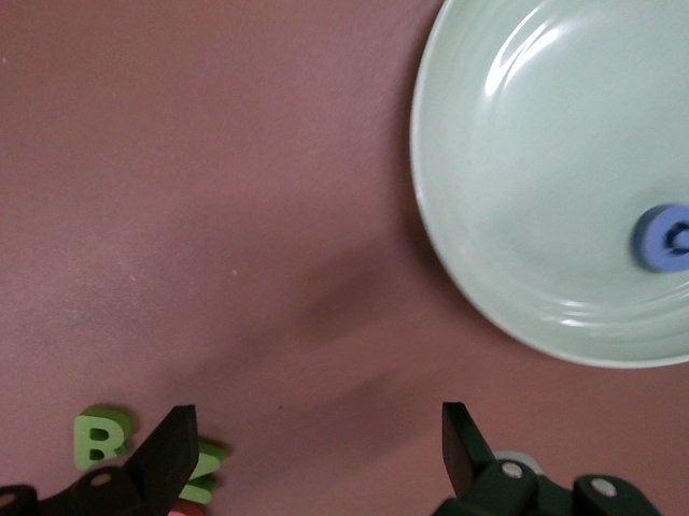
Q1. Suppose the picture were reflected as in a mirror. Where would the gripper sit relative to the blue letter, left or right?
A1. Right.

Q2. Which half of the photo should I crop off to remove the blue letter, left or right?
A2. Right.

